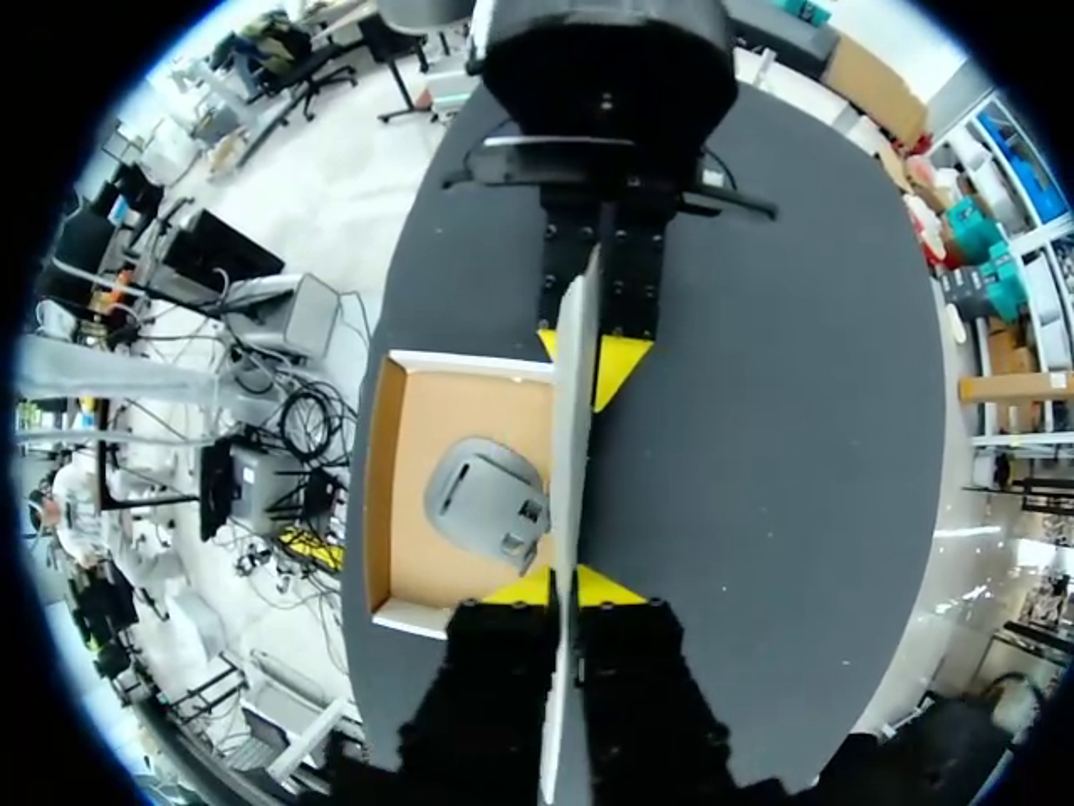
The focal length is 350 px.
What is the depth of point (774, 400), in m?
0.262
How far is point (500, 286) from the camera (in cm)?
26.7
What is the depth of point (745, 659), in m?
0.251
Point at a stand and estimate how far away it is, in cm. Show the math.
Pixel: (480, 497)
Opposite edges: (467, 549), (513, 450)
Size in pixels = sqrt((513 - 467)^2 + (549 - 450)^2) = 109 px
Physical size ≈ 8.1 cm
Distance = focal length * physical size / size in pixels = 350 * 8.1 / 109 = 26.0 cm
